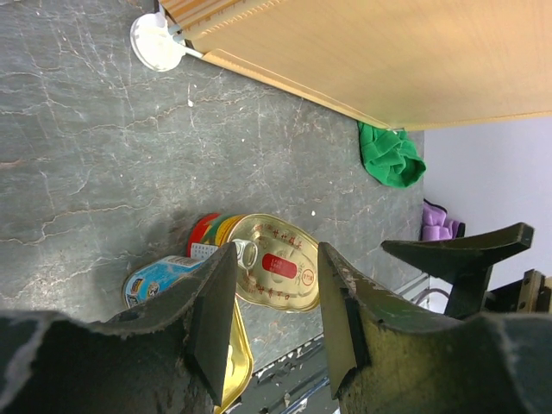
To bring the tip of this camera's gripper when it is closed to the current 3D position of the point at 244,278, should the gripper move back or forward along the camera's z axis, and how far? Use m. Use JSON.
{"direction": "forward", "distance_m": 0.097}

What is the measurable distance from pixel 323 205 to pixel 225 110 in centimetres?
18.2

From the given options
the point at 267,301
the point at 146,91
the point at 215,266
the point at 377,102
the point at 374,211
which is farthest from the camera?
the point at 374,211

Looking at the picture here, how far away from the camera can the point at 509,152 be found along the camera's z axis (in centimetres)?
69.8

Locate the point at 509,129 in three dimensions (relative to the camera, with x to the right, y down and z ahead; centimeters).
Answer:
(47.7, -16.0, 69.6)

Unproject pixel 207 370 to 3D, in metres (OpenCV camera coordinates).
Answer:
(-0.019, 0.042, 0.086)

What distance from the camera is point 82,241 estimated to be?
0.645ft

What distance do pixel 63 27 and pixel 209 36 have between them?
3.23 inches

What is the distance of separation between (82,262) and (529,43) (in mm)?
314

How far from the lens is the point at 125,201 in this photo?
0.216 meters

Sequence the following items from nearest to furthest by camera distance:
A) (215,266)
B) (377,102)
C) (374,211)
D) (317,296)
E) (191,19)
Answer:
(215,266), (191,19), (317,296), (377,102), (374,211)

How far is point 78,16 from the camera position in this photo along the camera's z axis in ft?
0.628

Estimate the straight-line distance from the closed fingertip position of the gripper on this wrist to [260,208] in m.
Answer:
0.174

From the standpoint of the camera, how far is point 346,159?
0.458m

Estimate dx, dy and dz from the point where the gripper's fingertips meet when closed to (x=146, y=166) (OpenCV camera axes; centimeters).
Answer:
(-8.9, -4.6, 7.8)

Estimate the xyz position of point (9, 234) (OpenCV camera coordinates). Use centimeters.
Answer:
(-13.8, 1.4, 16.9)

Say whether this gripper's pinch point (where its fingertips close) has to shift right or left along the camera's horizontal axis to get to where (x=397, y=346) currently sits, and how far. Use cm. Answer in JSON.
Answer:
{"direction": "right", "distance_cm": 2.0}

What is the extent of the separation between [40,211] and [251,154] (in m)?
0.173

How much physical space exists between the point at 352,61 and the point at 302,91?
88 millimetres

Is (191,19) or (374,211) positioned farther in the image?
(374,211)

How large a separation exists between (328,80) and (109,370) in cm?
29.7

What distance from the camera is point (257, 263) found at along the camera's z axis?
26.3 cm

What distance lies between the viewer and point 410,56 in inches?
9.61

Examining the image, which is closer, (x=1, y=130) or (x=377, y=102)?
(x=1, y=130)

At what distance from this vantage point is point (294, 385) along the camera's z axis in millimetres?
373

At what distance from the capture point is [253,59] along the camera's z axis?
0.839 ft

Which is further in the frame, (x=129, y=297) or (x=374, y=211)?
(x=374, y=211)
